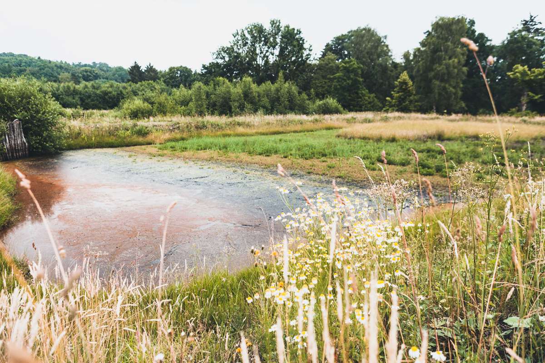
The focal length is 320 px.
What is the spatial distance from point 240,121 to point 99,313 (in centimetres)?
1937

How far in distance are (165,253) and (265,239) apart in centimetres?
131

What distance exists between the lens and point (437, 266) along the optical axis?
292cm

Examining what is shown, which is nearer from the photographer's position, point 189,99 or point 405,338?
point 405,338

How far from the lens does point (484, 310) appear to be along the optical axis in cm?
203

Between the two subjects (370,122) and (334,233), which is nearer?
(334,233)

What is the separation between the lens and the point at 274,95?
1428 inches

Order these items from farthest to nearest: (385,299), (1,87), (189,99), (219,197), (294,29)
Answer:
(294,29), (189,99), (1,87), (219,197), (385,299)

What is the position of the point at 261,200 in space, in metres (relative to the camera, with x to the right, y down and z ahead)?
(-0.21, 0.38, 6.32)

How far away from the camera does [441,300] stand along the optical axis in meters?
2.09

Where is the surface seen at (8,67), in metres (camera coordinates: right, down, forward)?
(-46.22, -19.99, 56.16)

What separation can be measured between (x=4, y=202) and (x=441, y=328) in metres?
6.55

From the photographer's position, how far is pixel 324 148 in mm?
11750

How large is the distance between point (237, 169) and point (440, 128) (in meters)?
12.7

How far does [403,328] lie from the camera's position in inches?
79.2

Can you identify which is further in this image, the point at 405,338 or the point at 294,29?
the point at 294,29

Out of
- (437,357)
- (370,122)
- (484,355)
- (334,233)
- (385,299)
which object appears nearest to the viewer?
(334,233)

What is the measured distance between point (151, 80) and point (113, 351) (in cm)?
7578

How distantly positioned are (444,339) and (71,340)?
2246mm

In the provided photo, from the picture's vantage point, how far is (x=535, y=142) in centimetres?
1339

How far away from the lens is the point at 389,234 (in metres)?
3.04

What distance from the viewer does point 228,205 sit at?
5.92 meters

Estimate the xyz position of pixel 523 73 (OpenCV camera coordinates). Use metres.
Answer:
(8.83, -3.81, 11.29)
